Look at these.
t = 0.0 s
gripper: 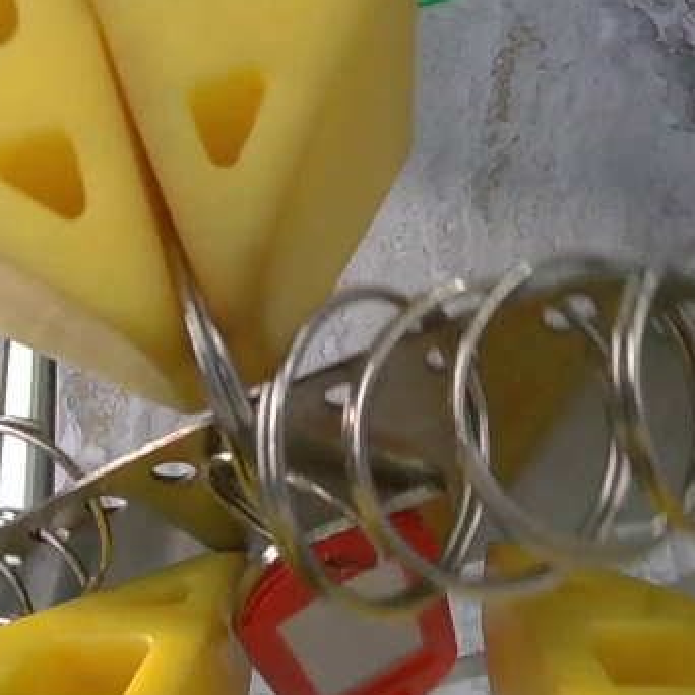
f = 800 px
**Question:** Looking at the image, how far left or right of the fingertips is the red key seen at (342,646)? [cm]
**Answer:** 0.3 centimeters to the left

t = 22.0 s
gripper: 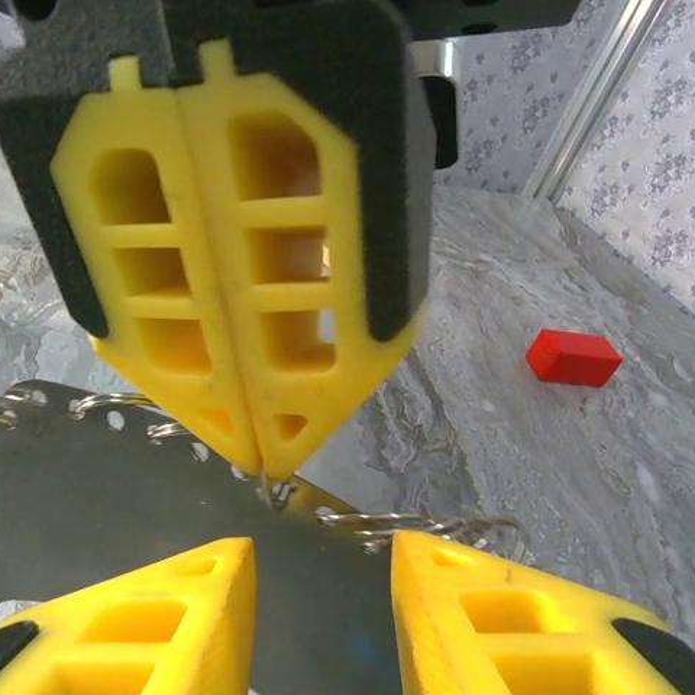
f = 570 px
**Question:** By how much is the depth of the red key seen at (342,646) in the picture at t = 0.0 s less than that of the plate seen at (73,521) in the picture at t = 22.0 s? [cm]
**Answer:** 4.7 centimeters

